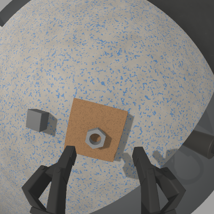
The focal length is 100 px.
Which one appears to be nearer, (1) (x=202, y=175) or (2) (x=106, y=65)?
(2) (x=106, y=65)

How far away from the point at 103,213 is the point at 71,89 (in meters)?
1.938

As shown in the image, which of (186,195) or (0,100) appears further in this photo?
(186,195)

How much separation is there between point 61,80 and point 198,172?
2432 millimetres

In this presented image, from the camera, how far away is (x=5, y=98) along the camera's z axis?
0.199 m

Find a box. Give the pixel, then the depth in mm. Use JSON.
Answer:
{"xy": [92, 119], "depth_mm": 184}

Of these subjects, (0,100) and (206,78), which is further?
(206,78)

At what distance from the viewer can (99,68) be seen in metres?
0.212

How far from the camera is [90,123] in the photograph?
0.184 meters

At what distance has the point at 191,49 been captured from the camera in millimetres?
226

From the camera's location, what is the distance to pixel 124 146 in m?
0.215

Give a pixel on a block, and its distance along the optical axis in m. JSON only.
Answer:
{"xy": [37, 119], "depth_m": 0.173}

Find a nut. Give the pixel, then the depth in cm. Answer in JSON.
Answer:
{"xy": [95, 143], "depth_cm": 17.5}

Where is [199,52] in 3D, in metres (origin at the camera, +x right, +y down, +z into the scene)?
(0.328, -0.205, 0.229)

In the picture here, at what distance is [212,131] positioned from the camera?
1127 mm

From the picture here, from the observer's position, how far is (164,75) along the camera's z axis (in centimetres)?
22.0

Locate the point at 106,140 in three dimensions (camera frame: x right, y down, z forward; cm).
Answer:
(-0.1, 6.3, 18.5)

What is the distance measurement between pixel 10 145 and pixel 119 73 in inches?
14.44

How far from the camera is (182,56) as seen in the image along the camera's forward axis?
0.223 meters

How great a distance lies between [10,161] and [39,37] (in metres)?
0.396
